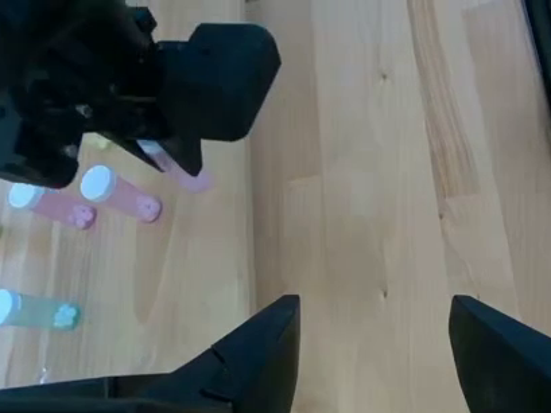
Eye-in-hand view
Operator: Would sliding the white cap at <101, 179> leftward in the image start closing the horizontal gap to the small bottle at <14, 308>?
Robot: yes
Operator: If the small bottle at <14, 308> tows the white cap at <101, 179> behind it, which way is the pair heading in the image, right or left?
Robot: left
